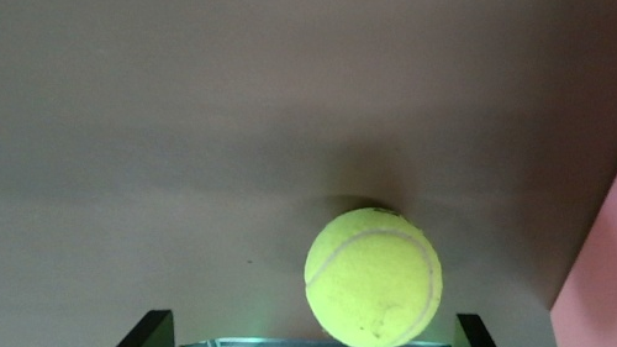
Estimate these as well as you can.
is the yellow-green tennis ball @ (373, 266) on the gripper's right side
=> Yes
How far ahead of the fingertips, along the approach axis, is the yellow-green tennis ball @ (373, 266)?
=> 6 centimeters
